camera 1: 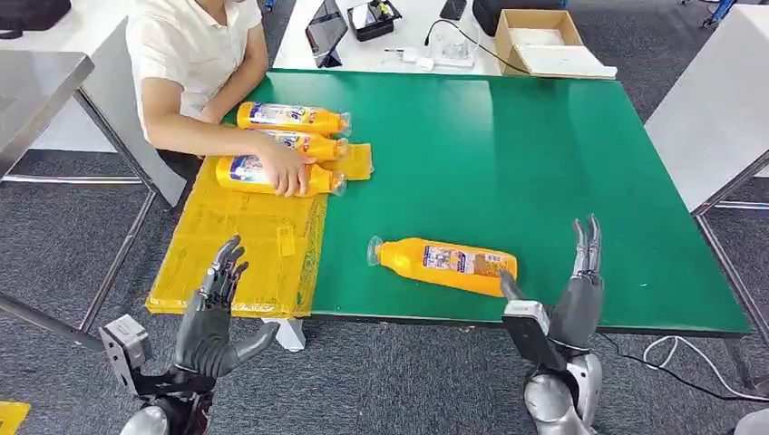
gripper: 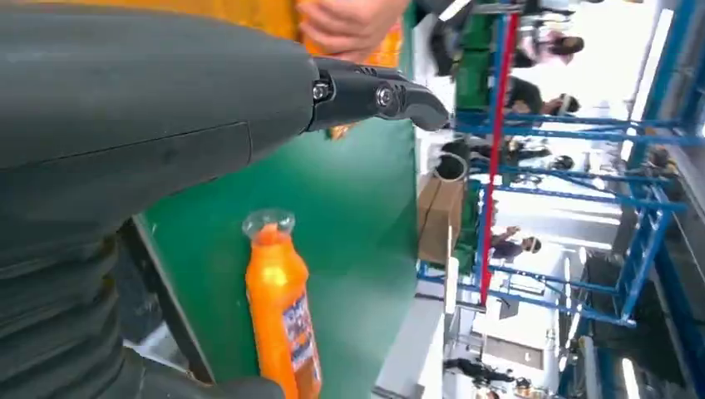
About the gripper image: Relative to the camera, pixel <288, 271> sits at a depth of 43.7 cm.
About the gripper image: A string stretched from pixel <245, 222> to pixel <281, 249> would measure 5.5 cm.
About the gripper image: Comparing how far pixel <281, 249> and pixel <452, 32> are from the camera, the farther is pixel <452, 32>.
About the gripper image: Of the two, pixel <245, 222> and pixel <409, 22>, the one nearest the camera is pixel <245, 222>.
